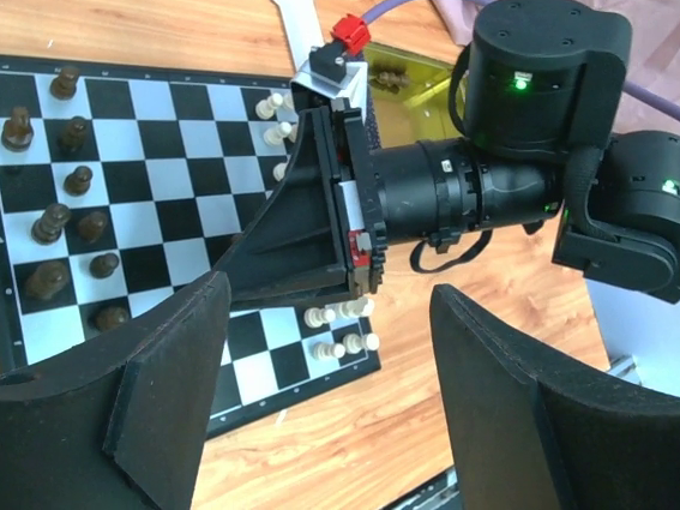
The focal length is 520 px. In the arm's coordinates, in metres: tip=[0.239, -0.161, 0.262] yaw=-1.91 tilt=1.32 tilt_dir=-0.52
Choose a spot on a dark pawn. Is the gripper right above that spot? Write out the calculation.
Dark pawn: at (19, 132)
Where the gripper would land: (103, 370)
Gap right in the picture ~ -0.084 m
Gap up in the picture ~ 0.126 m
Picture right, in the arm's axes = (cos(yaw), sin(yaw)) = (cos(-1.91), sin(-1.91)) = (-0.333, -0.943)
Picture up, in the arm's axes = (-sin(yaw), cos(yaw)) = (0.943, -0.333)
Move = gap right * picture right + gap up * picture up = -0.084 * (-0.333, -0.943) + 0.126 * (0.943, -0.333) = (0.147, 0.037) m
Target = tip + move = (0.239, -0.161) + (0.147, 0.037) = (0.386, -0.124) m
Length of the move = sqrt(0.147**2 + 0.037**2) = 0.152 m
Lined up (within 0.02 m)? 0.152 >= 0.02, so no
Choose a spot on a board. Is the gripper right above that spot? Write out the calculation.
Board: at (181, 161)
Where the gripper would land: (103, 370)
Gap right in the picture ~ 0.023 m
Gap up in the picture ~ 0.157 m
Picture right, in the arm's axes = (cos(yaw), sin(yaw)) = (cos(-1.91), sin(-1.91)) = (-0.333, -0.943)
Picture up, in the arm's axes = (-sin(yaw), cos(yaw)) = (0.943, -0.333)
Move = gap right * picture right + gap up * picture up = 0.023 * (-0.333, -0.943) + 0.157 * (0.943, -0.333) = (0.140, -0.074) m
Target = tip + move = (0.239, -0.161) + (0.140, -0.074) = (0.379, -0.235) m
Length of the move = sqrt(0.140**2 + (-0.074)**2) = 0.158 m
Lined up (within 0.02 m)? 0.158 >= 0.02, so no
